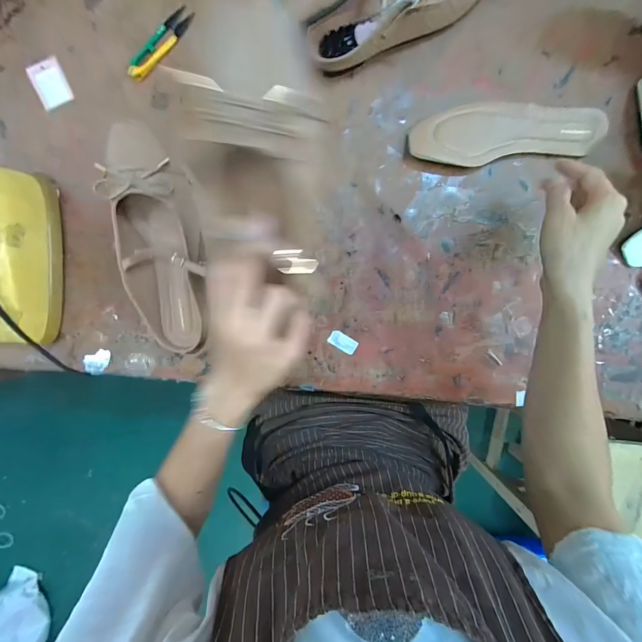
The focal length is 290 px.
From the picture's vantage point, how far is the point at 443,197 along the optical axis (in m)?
0.39

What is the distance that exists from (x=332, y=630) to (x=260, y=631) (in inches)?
1.79

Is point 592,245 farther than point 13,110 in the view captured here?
No

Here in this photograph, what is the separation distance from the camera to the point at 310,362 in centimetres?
40.6

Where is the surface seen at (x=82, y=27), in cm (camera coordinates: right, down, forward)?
(-28.6, -35.2, 35.2)

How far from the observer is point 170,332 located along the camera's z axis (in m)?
0.36

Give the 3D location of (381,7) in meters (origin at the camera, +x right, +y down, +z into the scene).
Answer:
(0.070, -0.366, 0.343)

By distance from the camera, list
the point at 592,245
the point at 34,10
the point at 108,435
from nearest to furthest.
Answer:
the point at 592,245, the point at 34,10, the point at 108,435

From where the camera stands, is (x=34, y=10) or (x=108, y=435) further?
(x=108, y=435)

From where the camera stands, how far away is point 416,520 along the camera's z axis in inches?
10.12

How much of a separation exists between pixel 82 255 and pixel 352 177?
1.233ft

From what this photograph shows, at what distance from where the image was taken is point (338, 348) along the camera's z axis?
0.41 meters

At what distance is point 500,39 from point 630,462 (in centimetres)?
87.8

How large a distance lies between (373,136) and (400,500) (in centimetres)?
42.0

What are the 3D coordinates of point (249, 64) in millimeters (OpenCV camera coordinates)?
(-81, -287, 328)

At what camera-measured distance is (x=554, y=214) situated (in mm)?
281

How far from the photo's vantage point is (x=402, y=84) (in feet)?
1.20

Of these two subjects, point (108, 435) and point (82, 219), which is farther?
point (108, 435)

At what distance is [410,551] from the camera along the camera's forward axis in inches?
8.09

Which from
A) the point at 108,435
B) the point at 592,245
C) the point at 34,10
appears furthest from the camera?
the point at 108,435

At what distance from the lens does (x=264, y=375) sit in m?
0.27

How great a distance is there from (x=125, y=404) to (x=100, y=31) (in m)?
1.39

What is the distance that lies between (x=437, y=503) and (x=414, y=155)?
397 mm
